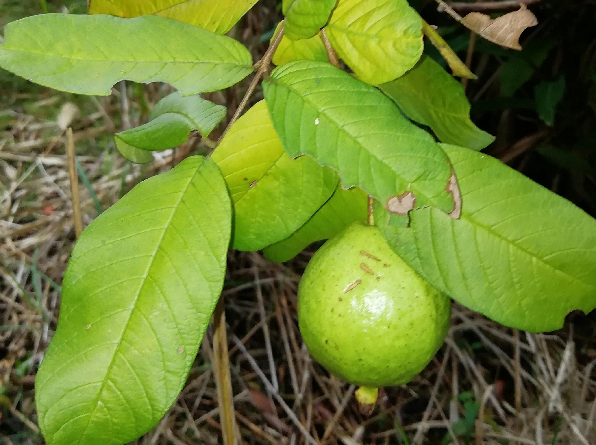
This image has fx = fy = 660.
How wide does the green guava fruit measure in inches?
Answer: 2.6
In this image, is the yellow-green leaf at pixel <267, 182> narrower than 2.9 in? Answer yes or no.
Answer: yes
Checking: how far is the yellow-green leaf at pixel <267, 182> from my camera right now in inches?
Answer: 11.3
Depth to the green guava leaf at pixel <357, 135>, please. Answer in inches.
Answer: 9.4
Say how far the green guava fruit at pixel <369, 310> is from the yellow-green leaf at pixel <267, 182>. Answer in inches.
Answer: 2.8
